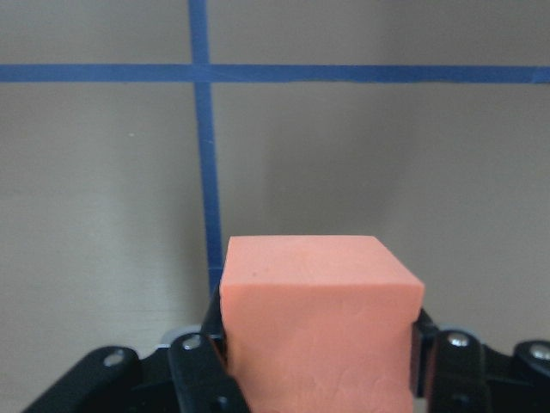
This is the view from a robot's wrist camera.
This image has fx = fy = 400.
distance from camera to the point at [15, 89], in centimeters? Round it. 23 centimeters
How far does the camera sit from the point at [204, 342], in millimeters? 108 millimeters
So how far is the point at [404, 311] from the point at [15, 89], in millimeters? 241 millimeters
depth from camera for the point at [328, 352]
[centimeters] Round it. 12 centimeters
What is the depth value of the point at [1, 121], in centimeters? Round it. 23 centimeters
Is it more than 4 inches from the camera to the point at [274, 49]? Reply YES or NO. YES
